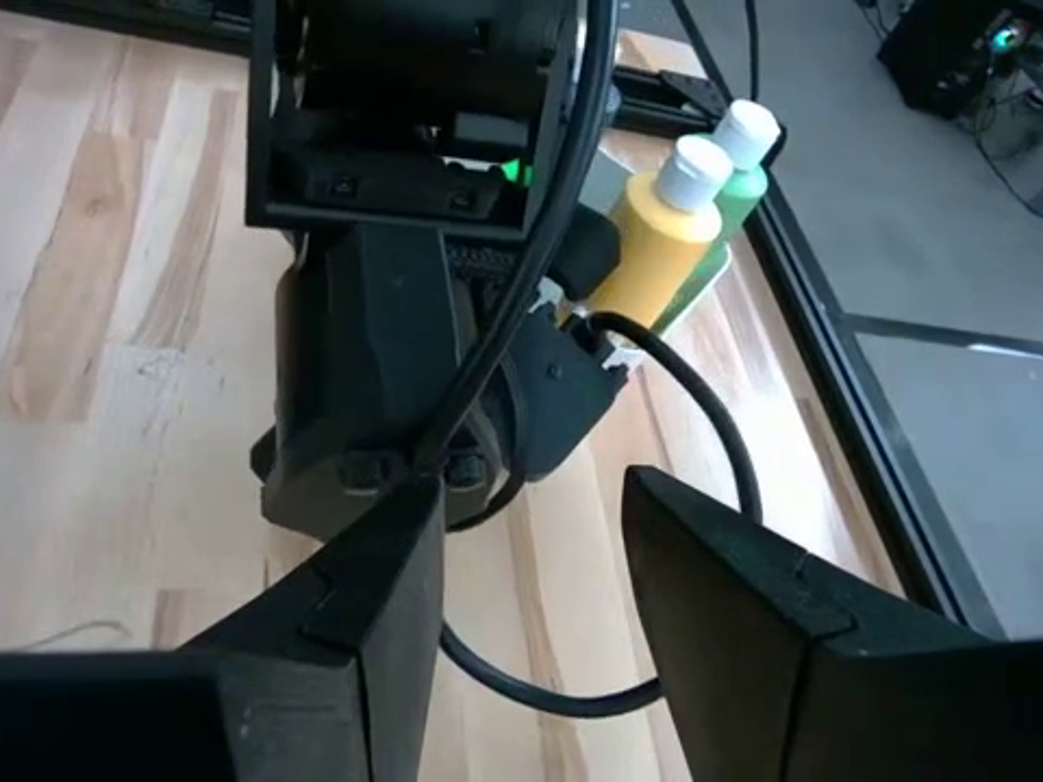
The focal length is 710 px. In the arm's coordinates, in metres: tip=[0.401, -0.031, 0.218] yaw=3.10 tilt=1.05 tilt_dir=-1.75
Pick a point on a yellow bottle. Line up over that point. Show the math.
Yellow bottle: at (661, 229)
Where the gripper would land: (377, 781)
Error right in the picture: about 0.089 m
Error up in the picture: about 0.193 m
Picture right, in the arm's axes = (cos(yaw), sin(yaw)) = (cos(3.10), sin(3.10)) = (-0.999, 0.042)
Picture up, in the arm's axes = (-sin(yaw), cos(yaw)) = (-0.042, -0.999)
Move = error right * picture right + error up * picture up = 0.089 * (-0.999, 0.042) + 0.193 * (-0.042, -0.999) = (-0.097, -0.189) m
Target = tip + move = (0.401, -0.031) + (-0.097, -0.189) = (0.304, -0.220) m
Distance to move = sqrt((-0.097)^2 + (-0.189)^2) = 0.212 m
Lined up already (within 0.02 m)? 0.212 >= 0.02, so no
